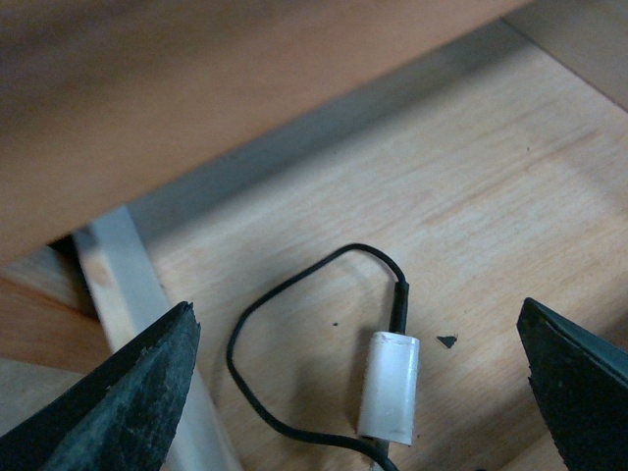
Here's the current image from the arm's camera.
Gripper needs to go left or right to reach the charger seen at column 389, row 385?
Right
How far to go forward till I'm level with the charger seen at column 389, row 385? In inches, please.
1.7 inches
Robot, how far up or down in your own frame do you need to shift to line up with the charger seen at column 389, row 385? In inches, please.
3.0 inches down
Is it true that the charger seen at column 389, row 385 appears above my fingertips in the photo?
No
